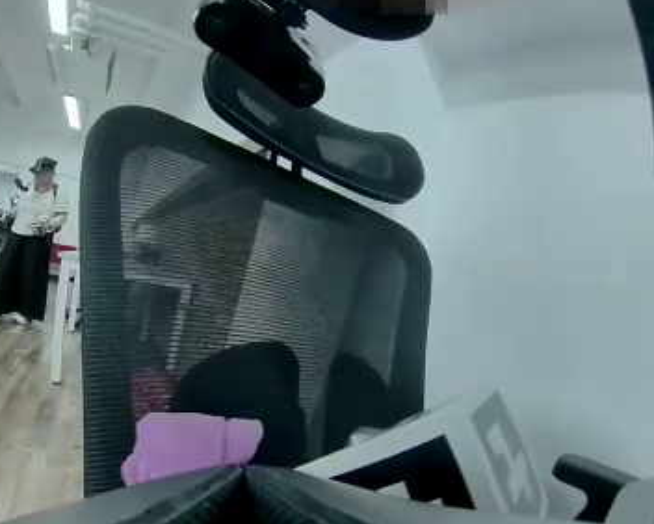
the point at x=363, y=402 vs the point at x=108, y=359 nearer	the point at x=108, y=359
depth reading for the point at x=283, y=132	33.9 cm
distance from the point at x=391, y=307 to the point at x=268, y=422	24.0 cm
